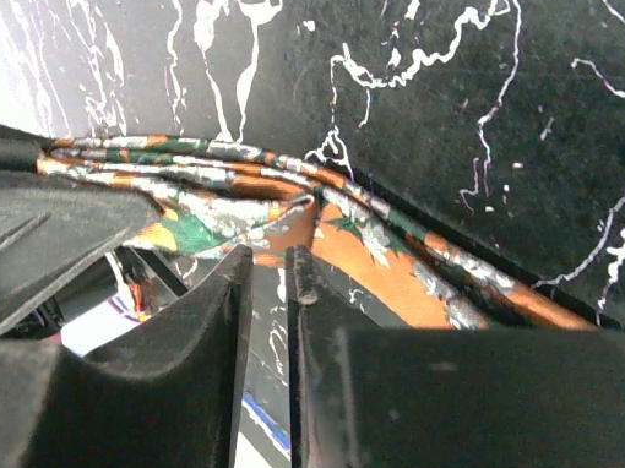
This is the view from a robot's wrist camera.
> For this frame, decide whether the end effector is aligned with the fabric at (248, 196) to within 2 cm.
yes
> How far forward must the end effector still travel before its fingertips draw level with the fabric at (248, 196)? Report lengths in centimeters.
2.8 cm
